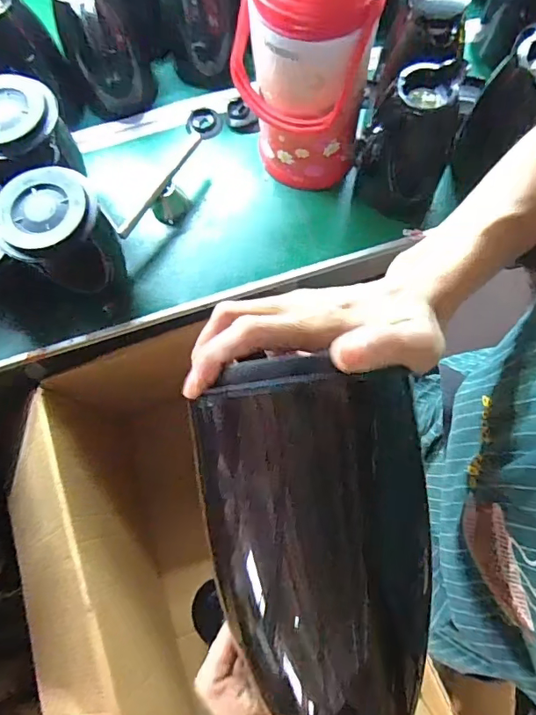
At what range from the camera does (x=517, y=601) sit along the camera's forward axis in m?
0.293

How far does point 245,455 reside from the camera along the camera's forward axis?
292 mm

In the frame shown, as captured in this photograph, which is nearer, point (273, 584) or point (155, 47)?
point (273, 584)

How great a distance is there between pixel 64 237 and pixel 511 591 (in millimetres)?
554

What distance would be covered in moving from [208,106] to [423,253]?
2.166 feet

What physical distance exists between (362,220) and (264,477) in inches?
23.18

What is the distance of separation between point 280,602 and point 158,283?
58.6 cm

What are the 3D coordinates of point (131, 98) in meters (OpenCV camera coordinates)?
(-0.241, -0.455, 0.864)

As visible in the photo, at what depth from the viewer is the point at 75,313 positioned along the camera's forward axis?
0.737 m

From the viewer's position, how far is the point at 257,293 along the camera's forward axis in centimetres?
76.4

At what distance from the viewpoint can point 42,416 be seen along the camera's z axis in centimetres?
77.1

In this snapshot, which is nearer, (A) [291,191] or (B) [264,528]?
(B) [264,528]

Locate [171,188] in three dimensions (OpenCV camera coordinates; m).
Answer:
(-0.153, -0.269, 0.781)

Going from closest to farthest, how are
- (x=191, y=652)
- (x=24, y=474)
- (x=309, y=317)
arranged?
(x=309, y=317)
(x=24, y=474)
(x=191, y=652)

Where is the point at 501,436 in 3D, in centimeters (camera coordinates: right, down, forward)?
(15.4, 5.2, 32.2)

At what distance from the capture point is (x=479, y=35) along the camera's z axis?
0.862 meters

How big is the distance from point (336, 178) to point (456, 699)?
1024mm

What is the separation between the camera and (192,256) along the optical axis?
2.548 ft

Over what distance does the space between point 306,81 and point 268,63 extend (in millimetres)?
52

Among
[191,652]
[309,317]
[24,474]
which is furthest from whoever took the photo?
[191,652]

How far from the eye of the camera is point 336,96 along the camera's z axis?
0.622 meters

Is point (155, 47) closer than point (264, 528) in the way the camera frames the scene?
No

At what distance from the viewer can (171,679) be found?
89.1cm
